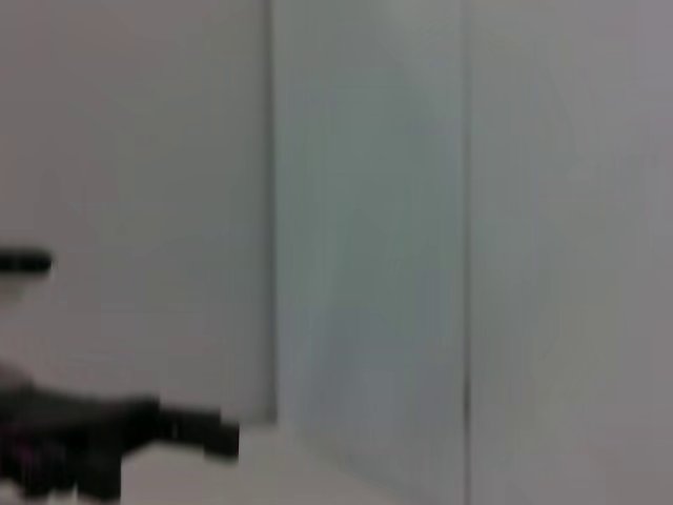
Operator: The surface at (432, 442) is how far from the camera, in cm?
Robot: ~65.9 cm.
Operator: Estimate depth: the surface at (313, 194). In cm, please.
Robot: ~82.9 cm.
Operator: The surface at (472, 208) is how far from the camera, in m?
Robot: ~0.608 m.
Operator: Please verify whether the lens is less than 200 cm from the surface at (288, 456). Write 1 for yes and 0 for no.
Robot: 1
